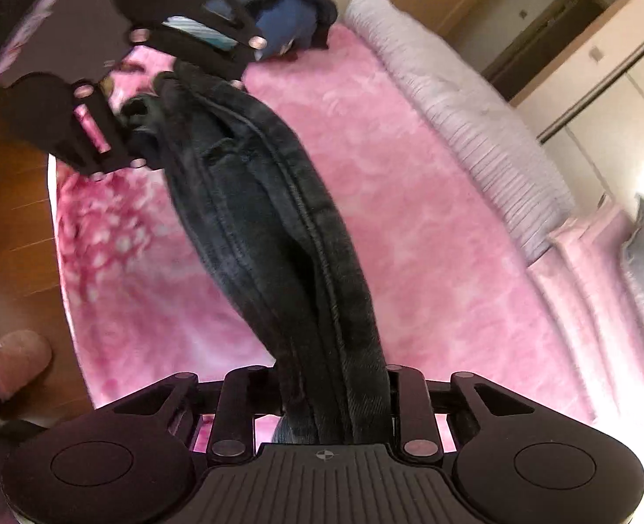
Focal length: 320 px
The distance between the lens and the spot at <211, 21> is 14cm.
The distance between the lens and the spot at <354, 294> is 9cm.
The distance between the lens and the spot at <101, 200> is 24cm.
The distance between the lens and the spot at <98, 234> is 24cm.
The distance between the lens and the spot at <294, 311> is 9cm.
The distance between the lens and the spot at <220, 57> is 16cm.
